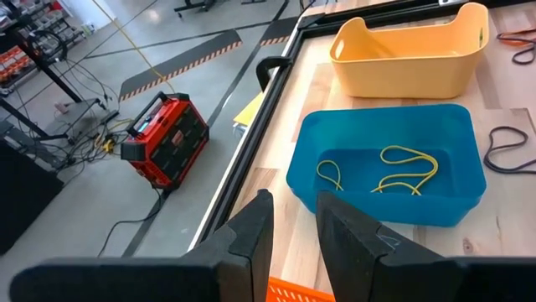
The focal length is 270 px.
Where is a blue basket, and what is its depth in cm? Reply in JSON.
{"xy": [345, 137], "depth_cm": 37.6}
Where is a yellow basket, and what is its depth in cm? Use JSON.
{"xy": [410, 62], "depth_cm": 35.7}
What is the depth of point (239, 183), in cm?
40.3
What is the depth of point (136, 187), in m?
1.861
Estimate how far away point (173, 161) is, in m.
1.643
